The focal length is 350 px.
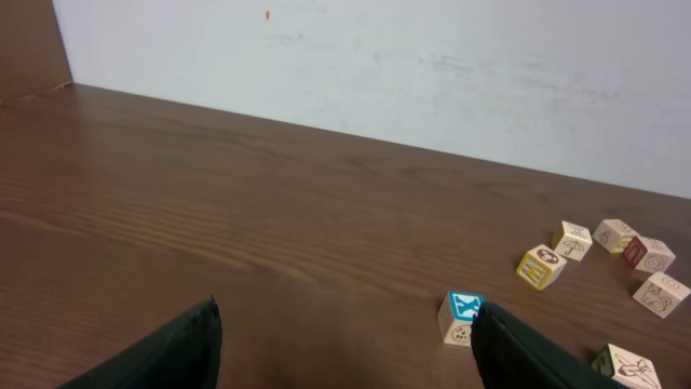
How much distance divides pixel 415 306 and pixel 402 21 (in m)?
0.403

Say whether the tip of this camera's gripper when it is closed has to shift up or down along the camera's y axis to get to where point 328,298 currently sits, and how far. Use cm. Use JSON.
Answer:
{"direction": "down", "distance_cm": 5.7}

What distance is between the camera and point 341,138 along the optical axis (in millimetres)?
593

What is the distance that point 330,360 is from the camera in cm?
25.9

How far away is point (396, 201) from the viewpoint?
17.91 inches

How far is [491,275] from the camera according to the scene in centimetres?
36.4

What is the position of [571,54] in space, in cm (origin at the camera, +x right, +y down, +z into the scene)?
(32.3, -20.3, 50.2)

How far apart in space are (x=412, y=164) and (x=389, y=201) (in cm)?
12.2

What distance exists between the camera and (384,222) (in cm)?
41.3

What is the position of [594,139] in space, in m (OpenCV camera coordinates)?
(0.396, -0.089, 0.558)

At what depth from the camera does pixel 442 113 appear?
1.866 ft

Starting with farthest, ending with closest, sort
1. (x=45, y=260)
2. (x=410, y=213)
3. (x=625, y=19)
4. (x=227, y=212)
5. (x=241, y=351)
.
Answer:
(x=625, y=19)
(x=410, y=213)
(x=227, y=212)
(x=45, y=260)
(x=241, y=351)

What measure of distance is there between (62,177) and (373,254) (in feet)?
1.189

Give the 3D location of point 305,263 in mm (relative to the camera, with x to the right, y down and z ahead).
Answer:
(-41, 65, 339)

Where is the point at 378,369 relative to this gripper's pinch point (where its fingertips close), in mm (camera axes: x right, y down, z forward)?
(24, 95, 164)

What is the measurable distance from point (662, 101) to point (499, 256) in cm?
38.6

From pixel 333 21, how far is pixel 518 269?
1.383 ft

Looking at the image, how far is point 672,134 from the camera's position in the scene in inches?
21.20

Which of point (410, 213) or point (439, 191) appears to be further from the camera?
point (439, 191)

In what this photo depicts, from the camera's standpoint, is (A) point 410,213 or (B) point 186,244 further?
(A) point 410,213

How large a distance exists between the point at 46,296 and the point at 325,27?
1.522ft

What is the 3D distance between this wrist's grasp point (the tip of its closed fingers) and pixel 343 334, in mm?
199

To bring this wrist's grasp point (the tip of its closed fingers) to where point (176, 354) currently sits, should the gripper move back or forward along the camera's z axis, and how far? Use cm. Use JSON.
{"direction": "back", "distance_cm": 2.2}

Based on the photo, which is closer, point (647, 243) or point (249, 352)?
point (249, 352)

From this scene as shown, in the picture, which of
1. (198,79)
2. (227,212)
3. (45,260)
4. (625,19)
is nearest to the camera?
(45,260)

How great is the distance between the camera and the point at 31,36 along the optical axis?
1.771ft

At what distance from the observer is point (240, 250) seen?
0.341m
